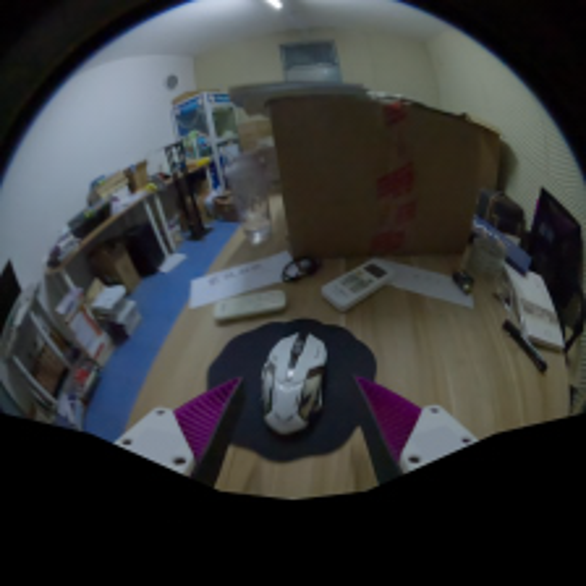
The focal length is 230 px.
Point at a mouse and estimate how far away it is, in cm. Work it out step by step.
Position in the image: (294, 370)
Opposite edges: (262, 383), (320, 383)
Size in pixels = 320 - 262 = 58 px
True size ≈ 6.1 cm
Depth = focal length · true size / size in pixels = 230 · 6.1 / 58 = 24.2 cm
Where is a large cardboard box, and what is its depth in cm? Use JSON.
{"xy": [362, 176], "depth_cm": 33.2}
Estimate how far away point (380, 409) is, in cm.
10.7
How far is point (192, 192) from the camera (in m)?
2.14
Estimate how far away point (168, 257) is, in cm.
204.8
